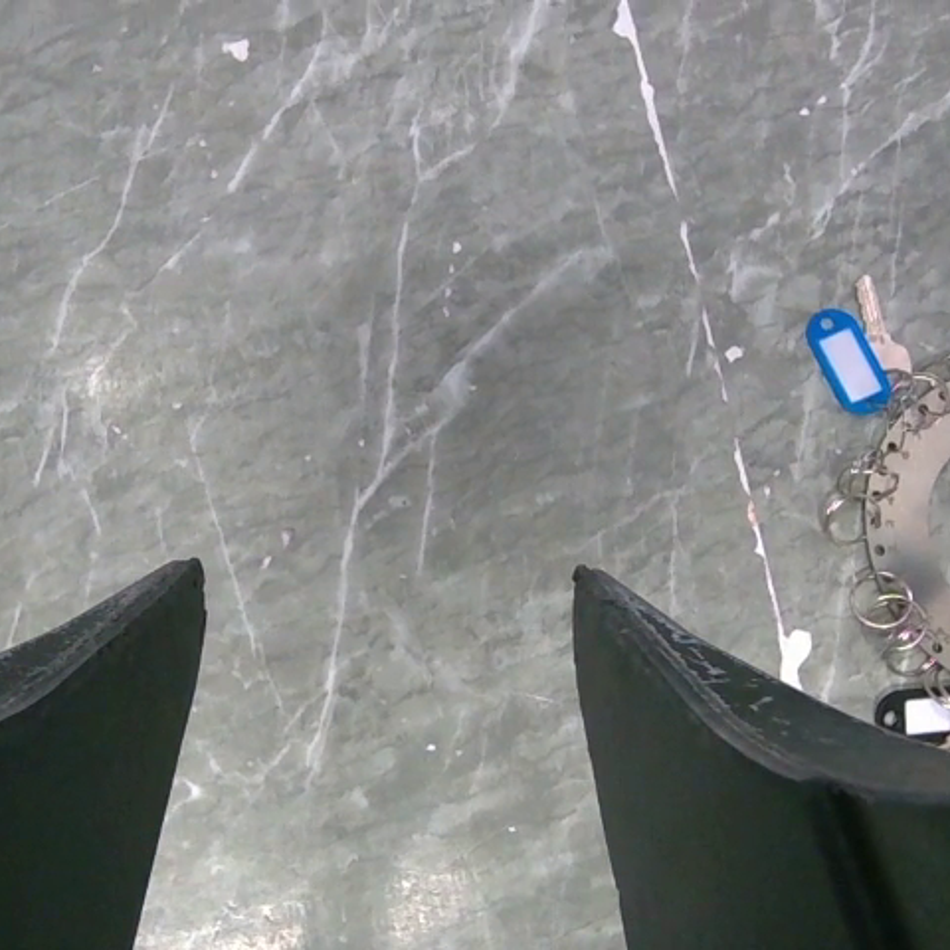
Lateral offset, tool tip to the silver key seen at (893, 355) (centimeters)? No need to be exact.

21 cm to the right

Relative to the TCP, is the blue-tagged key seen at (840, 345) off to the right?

yes

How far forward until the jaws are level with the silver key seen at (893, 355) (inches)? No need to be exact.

8 in

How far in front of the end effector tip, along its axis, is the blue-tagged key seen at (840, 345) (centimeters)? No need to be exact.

20 cm

